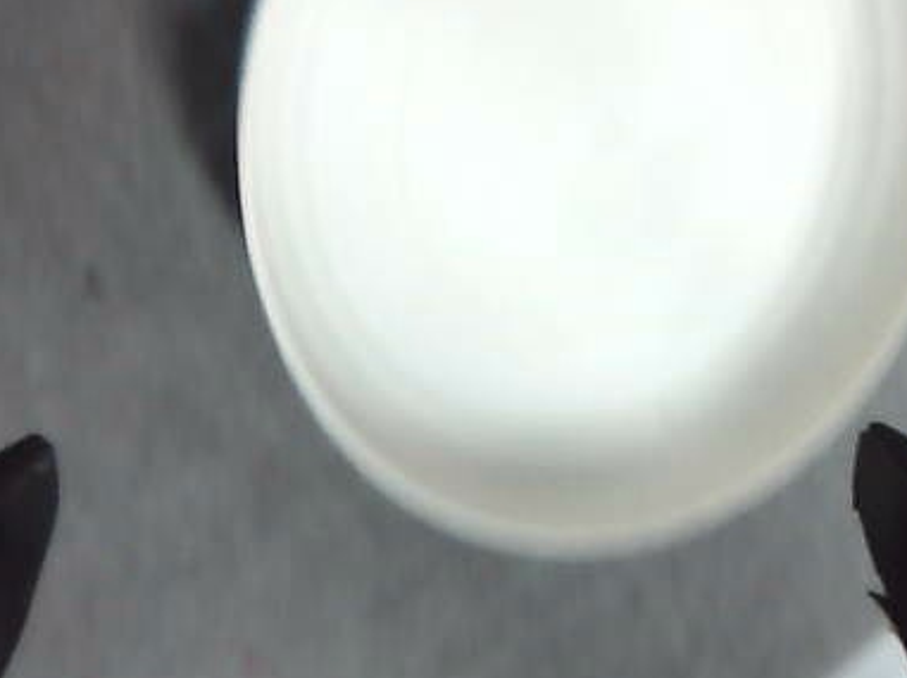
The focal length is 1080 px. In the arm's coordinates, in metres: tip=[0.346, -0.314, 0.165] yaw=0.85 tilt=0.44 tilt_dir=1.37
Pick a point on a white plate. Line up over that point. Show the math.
White plate: at (610, 70)
Where the gripper would land: (265, 273)
Offset right in the image ≈ 0.091 m
Offset up in the image ≈ 0.040 m
Image right, in the arm's axes = (cos(yaw), sin(yaw)) = (cos(0.85), sin(0.85)) = (0.660, 0.751)
Image up, in the arm's axes = (-sin(yaw), cos(yaw)) = (-0.751, 0.660)
Move = offset right · image right + offset up · image up = 0.091 · (0.660, 0.751) + 0.040 · (-0.751, 0.660) = (0.030, 0.095) m
Target = tip + move = (0.346, -0.314) + (0.030, 0.095) = (0.376, -0.219) m
Length of the move = √(0.030² + 0.095²) = 0.100 m
Lined up already (within 0.02 m)? 0.100 ≥ 0.02, so no
